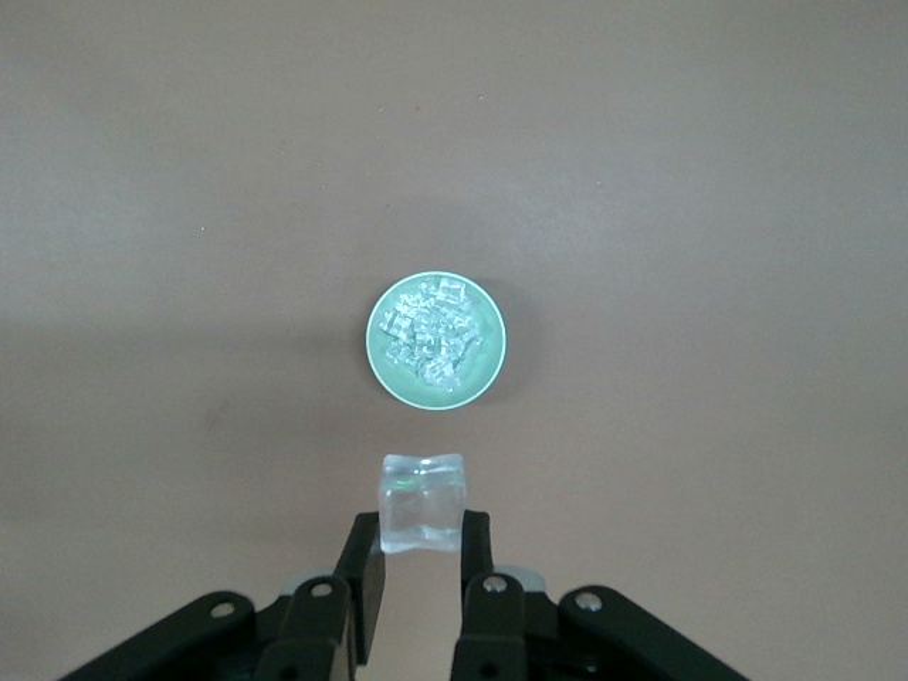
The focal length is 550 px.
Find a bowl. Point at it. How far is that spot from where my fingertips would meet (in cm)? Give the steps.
Where the fingertips would meet: pixel (421, 542), depth ≈ 16.4 cm
Bowl: pixel (484, 361), depth ≈ 55.2 cm
Ahead = object depth − fingertip depth = 55.2 − 16.4 = 38.8 cm
Right of the fingertips ≈ 3.8 cm
Down from the fingertips ≈ -4.1 cm
Straight-line distance = √(ahead² + right² + down²) = √(38.8² + 3.8² + (-4.1)²) = 39.2 cm
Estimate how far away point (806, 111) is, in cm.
54.2
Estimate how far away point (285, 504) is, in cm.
61.1
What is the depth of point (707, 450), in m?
0.59
